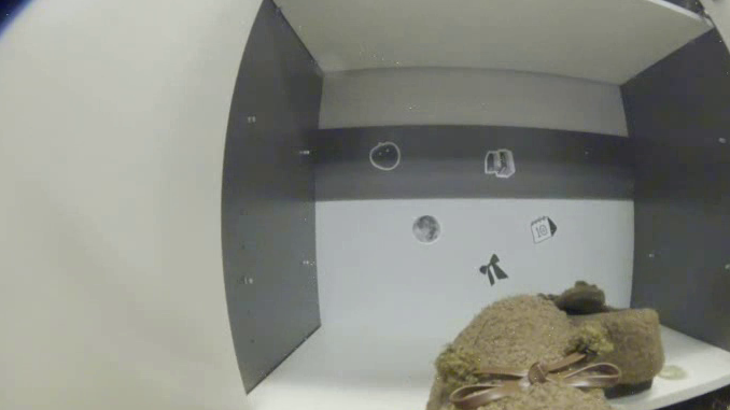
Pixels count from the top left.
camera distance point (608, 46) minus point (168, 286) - 167 mm
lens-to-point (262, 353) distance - 292 mm
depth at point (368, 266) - 471 mm
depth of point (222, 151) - 239 mm
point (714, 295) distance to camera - 225 mm
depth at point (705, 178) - 258 mm
